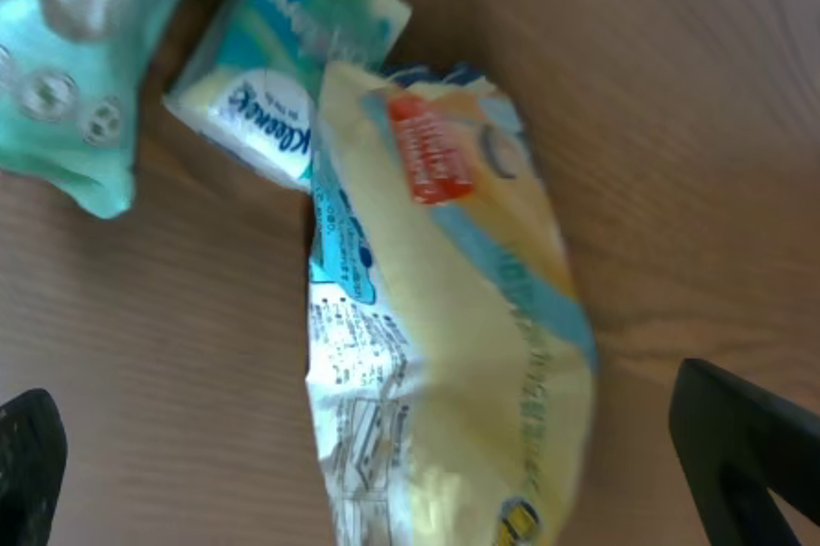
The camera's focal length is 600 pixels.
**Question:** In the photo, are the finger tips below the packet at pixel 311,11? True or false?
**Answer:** True.

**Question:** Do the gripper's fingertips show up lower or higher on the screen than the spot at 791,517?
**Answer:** Higher.

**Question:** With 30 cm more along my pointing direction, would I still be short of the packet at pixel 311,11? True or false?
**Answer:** False.

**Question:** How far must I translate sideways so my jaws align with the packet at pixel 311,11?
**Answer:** 1.2 cm to the left.

